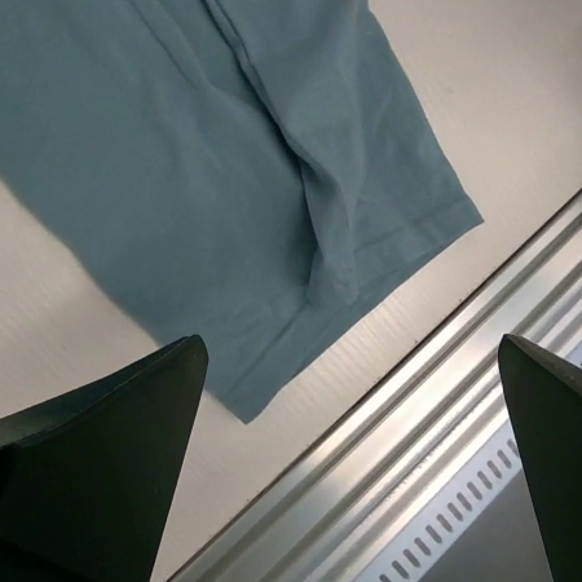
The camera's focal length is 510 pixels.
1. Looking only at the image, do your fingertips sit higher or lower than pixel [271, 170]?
Lower
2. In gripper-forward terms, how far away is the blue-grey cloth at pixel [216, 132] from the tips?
~18.0 cm
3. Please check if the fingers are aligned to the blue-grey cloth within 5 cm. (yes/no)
No
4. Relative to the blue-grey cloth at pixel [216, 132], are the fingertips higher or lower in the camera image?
Lower
